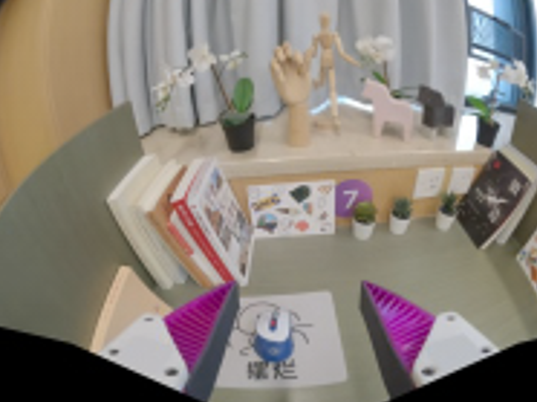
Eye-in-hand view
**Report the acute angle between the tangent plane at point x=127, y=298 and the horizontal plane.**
79 degrees

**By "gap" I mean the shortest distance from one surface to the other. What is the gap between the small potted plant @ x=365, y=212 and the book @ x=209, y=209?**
0.252 m

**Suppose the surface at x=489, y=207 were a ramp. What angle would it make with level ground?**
63 degrees

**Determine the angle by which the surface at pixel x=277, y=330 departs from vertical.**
82 degrees

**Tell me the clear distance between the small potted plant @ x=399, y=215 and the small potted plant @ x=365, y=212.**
0.046 m

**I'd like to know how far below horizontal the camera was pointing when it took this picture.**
35 degrees

